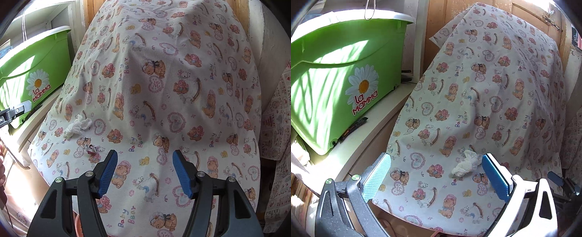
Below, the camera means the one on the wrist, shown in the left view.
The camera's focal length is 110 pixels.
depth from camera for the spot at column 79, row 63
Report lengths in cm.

About 28 cm

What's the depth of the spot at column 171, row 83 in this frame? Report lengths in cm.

About 17 cm

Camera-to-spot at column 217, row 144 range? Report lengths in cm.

About 19 cm

